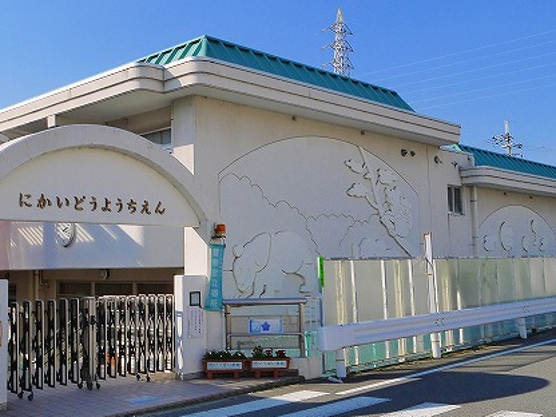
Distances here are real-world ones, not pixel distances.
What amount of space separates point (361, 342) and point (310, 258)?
5.26 m

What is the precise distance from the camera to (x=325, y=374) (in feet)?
43.2

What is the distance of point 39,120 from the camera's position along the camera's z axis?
17656mm

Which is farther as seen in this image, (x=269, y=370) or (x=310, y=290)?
(x=310, y=290)

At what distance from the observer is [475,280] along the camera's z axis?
1761 cm

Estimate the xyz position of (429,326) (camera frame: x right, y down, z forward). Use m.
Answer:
(3.18, 2.49, 14.77)

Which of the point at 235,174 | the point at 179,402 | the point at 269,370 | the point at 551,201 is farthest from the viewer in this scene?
the point at 551,201

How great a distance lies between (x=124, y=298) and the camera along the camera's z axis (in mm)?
12857

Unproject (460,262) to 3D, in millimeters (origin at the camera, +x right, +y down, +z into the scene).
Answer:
(4429, 1316, 17120)

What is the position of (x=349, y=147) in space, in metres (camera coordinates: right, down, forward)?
(2.06, -1.76, 20.07)

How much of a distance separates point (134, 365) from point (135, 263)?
362cm

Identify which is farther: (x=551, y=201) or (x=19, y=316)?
(x=551, y=201)

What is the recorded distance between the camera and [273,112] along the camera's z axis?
692 inches

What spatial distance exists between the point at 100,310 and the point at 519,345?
9944 mm

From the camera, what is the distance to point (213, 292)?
1363 centimetres

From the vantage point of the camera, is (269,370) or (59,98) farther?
(59,98)

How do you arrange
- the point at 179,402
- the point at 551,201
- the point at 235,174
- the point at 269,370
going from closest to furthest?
the point at 179,402
the point at 269,370
the point at 235,174
the point at 551,201

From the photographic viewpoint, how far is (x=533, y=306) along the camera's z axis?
60.3 ft

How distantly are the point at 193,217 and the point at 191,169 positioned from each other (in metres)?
1.71

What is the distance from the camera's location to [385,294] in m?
14.8

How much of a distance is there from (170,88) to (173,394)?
688 cm

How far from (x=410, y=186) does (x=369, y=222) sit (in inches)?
110

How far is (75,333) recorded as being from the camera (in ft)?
39.9
